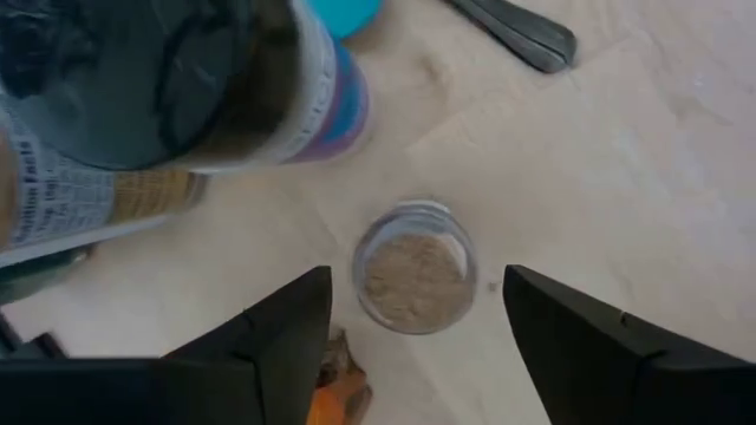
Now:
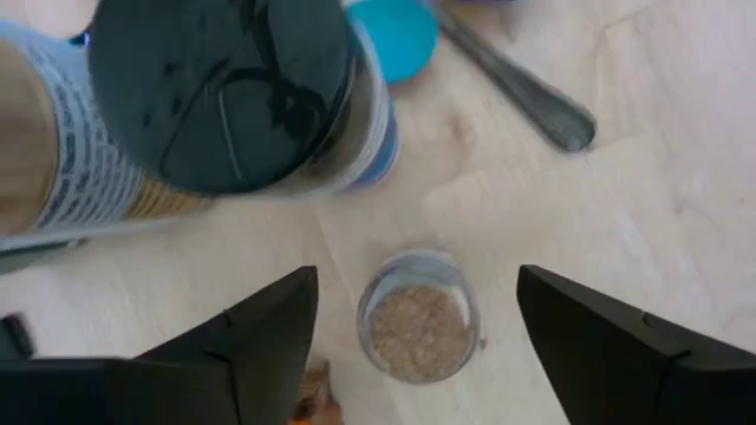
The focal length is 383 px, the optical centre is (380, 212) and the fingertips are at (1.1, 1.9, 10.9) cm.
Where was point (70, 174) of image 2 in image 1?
[35, 183]
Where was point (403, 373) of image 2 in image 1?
[406, 325]
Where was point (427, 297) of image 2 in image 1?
[417, 245]
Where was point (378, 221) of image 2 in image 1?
[366, 179]
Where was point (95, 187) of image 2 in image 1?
[66, 192]
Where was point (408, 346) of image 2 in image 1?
[406, 297]
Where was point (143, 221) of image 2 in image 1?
[134, 221]
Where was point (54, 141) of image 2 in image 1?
[7, 150]
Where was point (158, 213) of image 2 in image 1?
[147, 210]
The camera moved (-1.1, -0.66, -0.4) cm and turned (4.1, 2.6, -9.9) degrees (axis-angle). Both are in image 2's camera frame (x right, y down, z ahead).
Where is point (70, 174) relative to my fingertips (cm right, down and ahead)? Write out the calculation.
In image 1: (35, 183)
Lens distortion: small
Without the rotation = (35, 183) rotated by (-4.1, -2.6, 9.9) degrees = (14, 147)
Shift in x = 14 - 70 = -56 px
Pixels from centre = 14 - 380 = -366 px
Depth = (focal length * move right - pixels from centre * move ahead) / shift = (383 * (-1.1) - (-366) * (-0.4)) / (-56) = (-421.3 - 146.4) / (-56) = -567.7 / (-56) = 10.1 cm
Right of the camera = (x - centre x) * depth / focal length = (70 - 380) * 10.1 / 383 = -8.2 cm
Down from the camera = (y - centre y) * depth / focal length = (174 - 212) * 10.1 / 383 = -1.0 cm
From the fingertips = (right, down, depth) - fingertips = (-8.2, -1.0, 10.1) - (1.1, 1.9, 10.9) = (-9.3, -2.9, -0.8) cm
Would the fingertips close on that exact spot? no
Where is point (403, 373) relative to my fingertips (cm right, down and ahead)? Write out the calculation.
In image 1: (406, 325)
Lens distortion: small
Without the rotation = (406, 325) rotated by (-4.1, -2.6, 9.9) degrees = (366, 357)
Shift in x = 366 - 403 = -37 px
Pixels from centre = 366 - 380 = -14 px
Depth = (focal length * move right - pixels from centre * move ahead) / shift = (383 * (-1.1) - (-14) * (-0.4)) / (-37) = (-421.3 - 5.6) / (-37) = -426.9 / (-37) = 11.5 cm
Right of the camera = (x - centre x) * depth / focal length = (403 - 380) * 11.5 / 383 = 0.7 cm
Down from the camera = (y - centre y) * depth / focal length = (373 - 212) * 11.5 / 383 = 4.8 cm
From the fingertips = (right, down, depth) - fingertips = (0.7, 4.8, 11.5) - (1.1, 1.9, 10.9) = (-0.4, 2.9, 0.6) cm
Would the fingertips close on that exact spot? no
